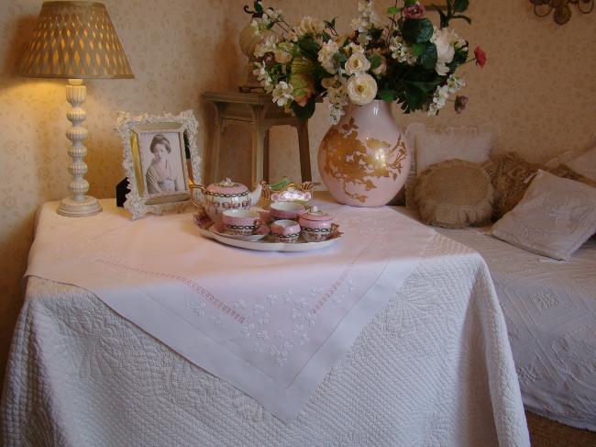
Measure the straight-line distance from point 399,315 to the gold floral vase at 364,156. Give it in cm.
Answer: 52.4 centimeters
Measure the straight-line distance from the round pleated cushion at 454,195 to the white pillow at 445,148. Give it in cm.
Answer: 28.5 centimeters
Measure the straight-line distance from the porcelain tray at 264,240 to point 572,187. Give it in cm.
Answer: 128.2 centimeters
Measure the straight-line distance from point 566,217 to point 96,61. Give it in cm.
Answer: 160.9 centimeters
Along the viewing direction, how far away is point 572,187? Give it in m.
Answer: 2.784 meters
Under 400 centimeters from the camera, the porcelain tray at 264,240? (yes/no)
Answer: yes
